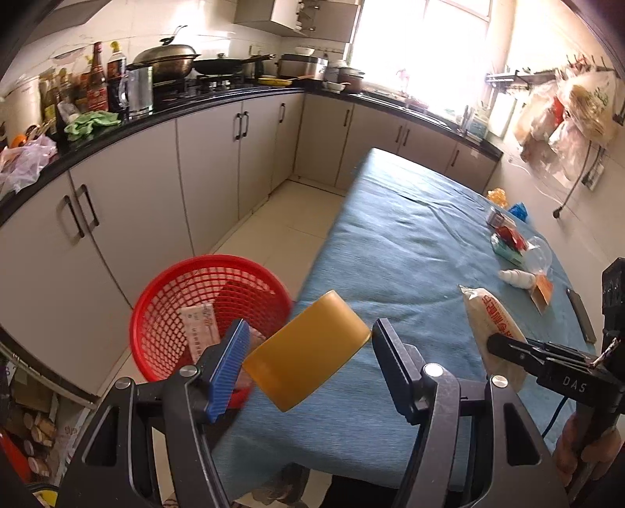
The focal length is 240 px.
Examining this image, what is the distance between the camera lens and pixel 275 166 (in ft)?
4.85

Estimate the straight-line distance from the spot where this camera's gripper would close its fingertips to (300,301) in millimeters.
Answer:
86

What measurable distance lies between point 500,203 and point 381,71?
152.3 centimetres

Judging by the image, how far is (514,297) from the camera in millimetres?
282

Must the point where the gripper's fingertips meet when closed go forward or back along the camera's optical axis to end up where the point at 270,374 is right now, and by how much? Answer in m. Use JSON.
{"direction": "back", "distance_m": 0.033}

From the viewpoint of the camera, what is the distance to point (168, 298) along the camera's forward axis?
29.6cm

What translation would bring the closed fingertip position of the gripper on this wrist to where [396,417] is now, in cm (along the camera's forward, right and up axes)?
(2.0, 6.7, -8.9)

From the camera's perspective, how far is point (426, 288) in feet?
0.84

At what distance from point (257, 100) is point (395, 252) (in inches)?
41.76

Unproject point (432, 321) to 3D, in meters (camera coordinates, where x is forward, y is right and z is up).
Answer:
(0.223, 0.127, -0.064)

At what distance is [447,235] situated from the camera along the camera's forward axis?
0.36 m

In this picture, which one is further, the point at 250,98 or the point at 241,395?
the point at 250,98

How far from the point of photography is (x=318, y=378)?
97 mm

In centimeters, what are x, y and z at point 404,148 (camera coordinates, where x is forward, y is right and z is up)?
(140.6, 62.9, 75.3)

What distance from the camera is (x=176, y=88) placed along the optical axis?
68.8 cm

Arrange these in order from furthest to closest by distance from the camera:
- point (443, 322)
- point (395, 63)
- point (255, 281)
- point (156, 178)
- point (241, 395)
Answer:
point (395, 63) > point (156, 178) > point (255, 281) > point (443, 322) > point (241, 395)

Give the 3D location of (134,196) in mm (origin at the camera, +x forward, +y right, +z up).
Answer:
(563, -530, 191)

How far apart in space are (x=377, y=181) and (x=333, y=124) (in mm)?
1295

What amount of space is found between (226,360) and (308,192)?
176.5cm

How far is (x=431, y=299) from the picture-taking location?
0.25 metres

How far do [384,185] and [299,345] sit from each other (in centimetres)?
40.4

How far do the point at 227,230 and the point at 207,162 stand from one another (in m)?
0.45

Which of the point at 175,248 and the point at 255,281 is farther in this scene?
the point at 175,248

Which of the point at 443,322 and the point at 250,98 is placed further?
the point at 250,98

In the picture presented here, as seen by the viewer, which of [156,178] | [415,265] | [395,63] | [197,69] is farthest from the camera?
[395,63]

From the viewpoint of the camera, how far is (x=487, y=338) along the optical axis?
0.16 metres

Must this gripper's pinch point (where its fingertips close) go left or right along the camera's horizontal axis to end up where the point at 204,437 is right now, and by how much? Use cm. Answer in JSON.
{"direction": "left", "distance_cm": 3.0}
